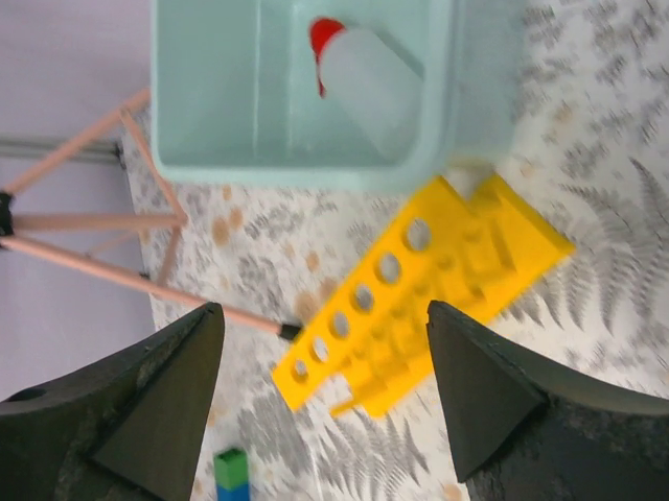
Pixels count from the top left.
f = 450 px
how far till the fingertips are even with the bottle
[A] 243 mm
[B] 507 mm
[A]
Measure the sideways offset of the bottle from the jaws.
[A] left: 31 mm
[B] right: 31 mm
[B]
